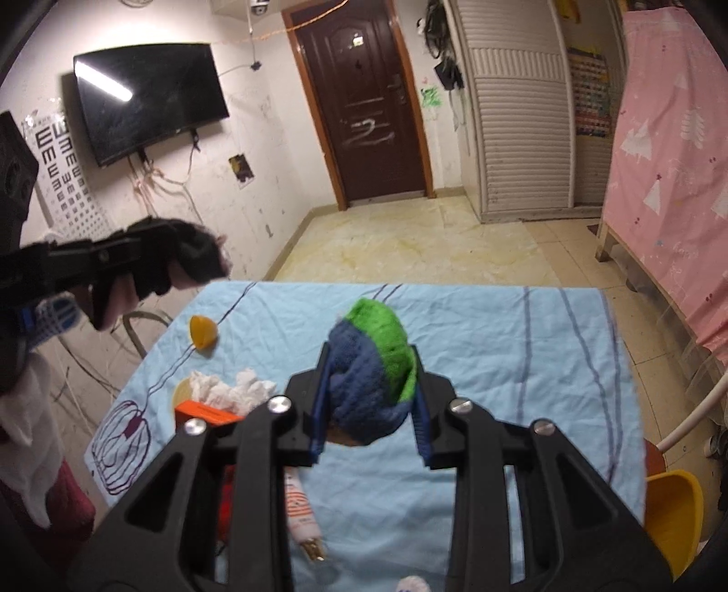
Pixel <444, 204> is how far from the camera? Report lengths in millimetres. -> About 2241 mm.
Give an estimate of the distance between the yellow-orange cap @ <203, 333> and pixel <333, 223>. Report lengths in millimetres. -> About 2199 mm.
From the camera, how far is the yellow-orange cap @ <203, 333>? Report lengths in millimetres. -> About 297 mm.
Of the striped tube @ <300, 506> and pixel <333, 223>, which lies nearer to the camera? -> The striped tube @ <300, 506>.
